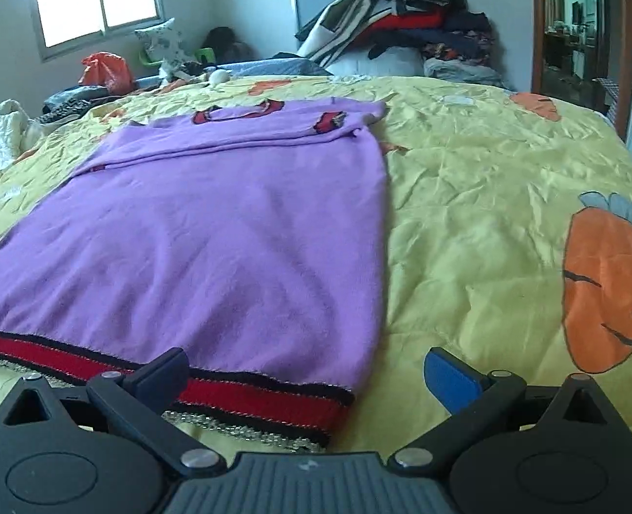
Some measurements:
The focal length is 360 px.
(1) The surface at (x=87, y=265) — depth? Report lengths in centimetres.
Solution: 26.6 cm
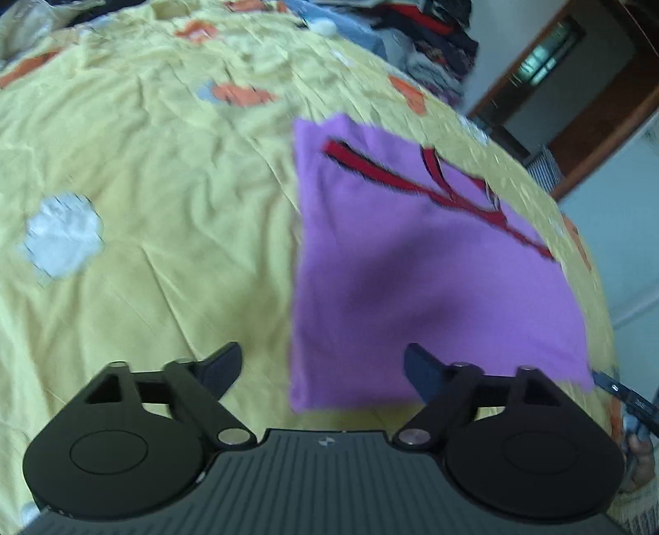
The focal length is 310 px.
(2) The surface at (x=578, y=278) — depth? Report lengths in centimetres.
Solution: 49.7 cm
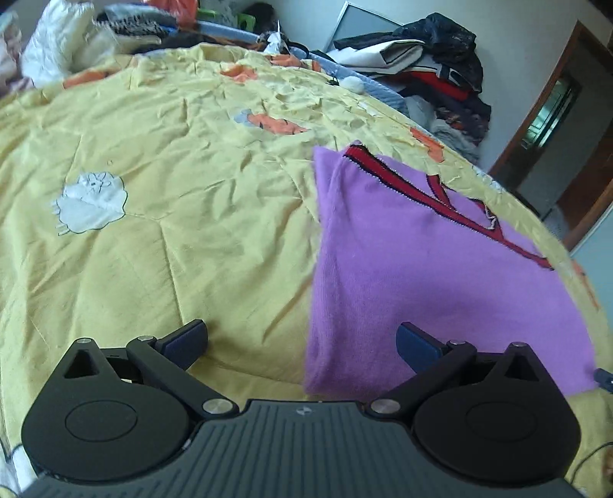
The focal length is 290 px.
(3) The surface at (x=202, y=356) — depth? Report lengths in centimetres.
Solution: 13.3 cm
